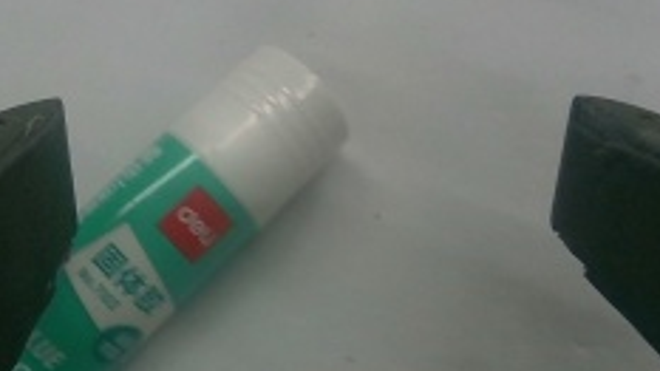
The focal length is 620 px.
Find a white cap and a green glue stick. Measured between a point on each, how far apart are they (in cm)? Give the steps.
White cap: pixel (264, 128), depth ≈ 11.1 cm
Green glue stick: pixel (168, 222), depth ≈ 10.4 cm
Offset in the image plane ≈ 2.3 cm
Depth offset = 11.1 - 10.4 = 0.7 cm
Distance = √(offset in the image plane² + depth offset²) = √(2.3² + 0.7²) = 2.4 cm
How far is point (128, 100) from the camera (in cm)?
14.4
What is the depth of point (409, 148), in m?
0.129
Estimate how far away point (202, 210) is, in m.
0.105
